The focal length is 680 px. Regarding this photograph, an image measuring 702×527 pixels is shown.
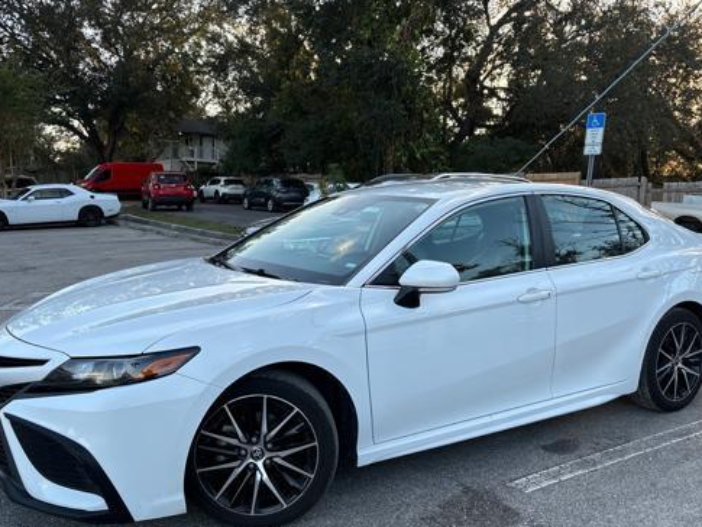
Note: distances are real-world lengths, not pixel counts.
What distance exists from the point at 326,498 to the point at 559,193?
2.40 meters

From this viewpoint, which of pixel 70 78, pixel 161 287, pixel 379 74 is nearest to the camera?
pixel 161 287

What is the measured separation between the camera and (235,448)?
3079 mm

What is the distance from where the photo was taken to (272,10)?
37.4m

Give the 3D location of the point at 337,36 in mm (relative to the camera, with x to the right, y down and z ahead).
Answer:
(-536, -9287, 27960)

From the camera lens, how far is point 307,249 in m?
4.02

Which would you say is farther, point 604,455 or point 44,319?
point 604,455

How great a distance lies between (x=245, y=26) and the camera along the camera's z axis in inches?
1618

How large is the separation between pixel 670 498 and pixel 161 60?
42.8 meters

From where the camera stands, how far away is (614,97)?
25742mm

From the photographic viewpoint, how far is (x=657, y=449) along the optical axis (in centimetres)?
418

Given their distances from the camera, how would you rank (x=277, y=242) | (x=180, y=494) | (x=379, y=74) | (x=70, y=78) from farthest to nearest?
(x=70, y=78) > (x=379, y=74) > (x=277, y=242) > (x=180, y=494)

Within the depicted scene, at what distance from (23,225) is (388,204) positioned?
2105 cm

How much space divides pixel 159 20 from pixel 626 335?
4188cm

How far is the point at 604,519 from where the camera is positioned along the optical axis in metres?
3.32

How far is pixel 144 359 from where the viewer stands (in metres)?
2.85

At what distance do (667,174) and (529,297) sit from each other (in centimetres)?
3921

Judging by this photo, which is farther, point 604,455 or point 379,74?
point 379,74

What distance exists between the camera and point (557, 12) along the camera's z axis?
91.9 feet

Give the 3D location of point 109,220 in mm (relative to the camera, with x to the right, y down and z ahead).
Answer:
(-8655, -1524, 24302)

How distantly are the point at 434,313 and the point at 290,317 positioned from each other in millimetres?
809

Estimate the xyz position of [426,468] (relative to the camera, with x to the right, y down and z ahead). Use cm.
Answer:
(43, 117, 386)
